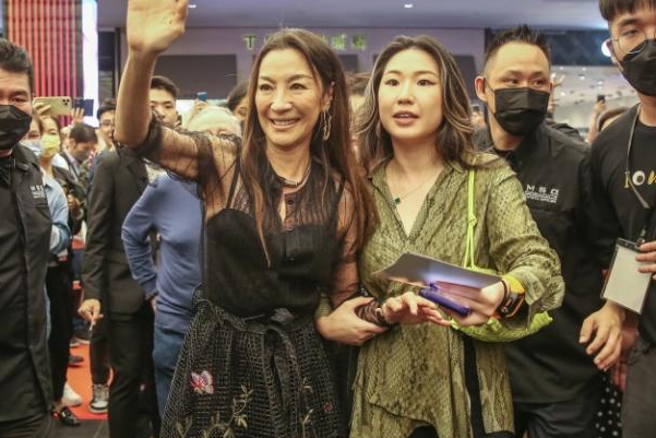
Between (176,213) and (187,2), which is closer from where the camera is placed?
(187,2)

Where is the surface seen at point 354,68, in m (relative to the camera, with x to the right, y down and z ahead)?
(0.55, -3.32, 14.39)

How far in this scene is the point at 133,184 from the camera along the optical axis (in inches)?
119

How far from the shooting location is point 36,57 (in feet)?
27.6

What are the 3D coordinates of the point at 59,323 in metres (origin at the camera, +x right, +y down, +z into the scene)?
(-1.53, 0.60, 3.56)

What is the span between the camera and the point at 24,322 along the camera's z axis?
6.06ft

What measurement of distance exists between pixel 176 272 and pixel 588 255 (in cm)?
146

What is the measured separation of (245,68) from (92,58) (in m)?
5.34

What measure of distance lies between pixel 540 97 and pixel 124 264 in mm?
1958

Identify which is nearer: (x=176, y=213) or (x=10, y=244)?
(x=10, y=244)

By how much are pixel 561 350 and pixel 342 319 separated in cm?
82

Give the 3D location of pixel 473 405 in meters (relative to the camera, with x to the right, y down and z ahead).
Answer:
(0.36, 0.46, 1.66)

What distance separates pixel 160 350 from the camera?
2.49m

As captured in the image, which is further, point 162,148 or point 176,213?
point 176,213

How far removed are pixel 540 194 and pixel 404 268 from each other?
897 millimetres

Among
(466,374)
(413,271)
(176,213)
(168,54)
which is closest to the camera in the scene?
(413,271)

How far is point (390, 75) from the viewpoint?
1784 millimetres

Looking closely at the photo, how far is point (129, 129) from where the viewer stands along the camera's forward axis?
1.42 meters

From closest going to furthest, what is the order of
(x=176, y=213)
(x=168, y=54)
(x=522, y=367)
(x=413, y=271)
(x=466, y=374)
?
(x=413, y=271), (x=466, y=374), (x=522, y=367), (x=176, y=213), (x=168, y=54)

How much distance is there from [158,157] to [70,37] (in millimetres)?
7969

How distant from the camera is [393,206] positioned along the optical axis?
1.79 meters

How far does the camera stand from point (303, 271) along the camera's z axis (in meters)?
1.62

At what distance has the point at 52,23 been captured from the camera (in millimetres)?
8366
